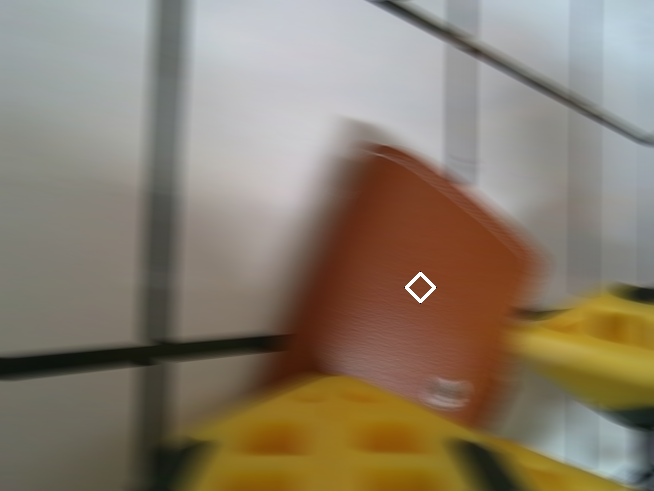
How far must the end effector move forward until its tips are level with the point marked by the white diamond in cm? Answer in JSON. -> {"value_cm": 1.7}
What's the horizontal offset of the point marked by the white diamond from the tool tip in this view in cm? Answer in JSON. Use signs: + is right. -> {"right_cm": 2.2}
